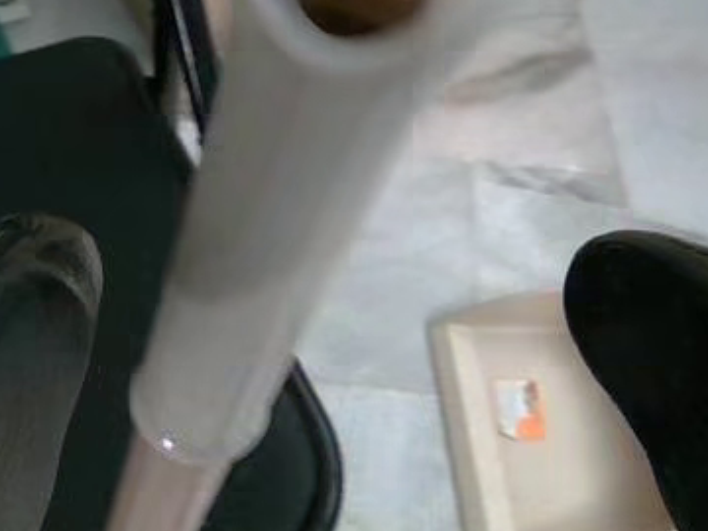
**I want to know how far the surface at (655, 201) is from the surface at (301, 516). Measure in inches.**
Approx. 31.3 inches

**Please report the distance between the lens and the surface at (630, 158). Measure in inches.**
Approx. 42.1 inches

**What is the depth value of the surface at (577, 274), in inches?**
Approx. 4.2 inches

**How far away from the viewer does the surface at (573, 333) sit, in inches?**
Approx. 4.2 inches

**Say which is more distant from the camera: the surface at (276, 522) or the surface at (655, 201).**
The surface at (655, 201)

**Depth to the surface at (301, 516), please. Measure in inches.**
Approx. 15.3 inches

